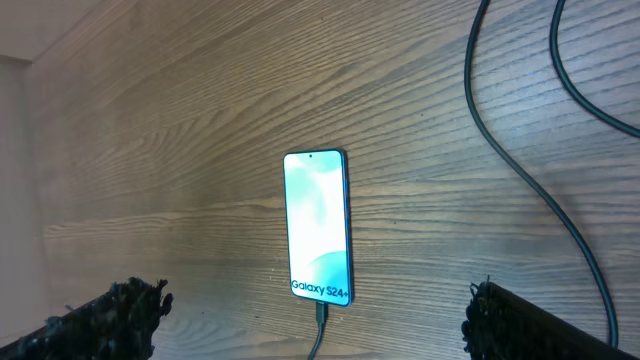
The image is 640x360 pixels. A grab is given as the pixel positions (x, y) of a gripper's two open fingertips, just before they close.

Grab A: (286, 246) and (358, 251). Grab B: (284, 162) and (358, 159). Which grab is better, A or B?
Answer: A

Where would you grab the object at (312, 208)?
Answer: [[286, 244], [357, 249]]

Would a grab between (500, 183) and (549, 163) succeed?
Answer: Yes

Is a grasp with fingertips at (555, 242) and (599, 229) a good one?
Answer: Yes

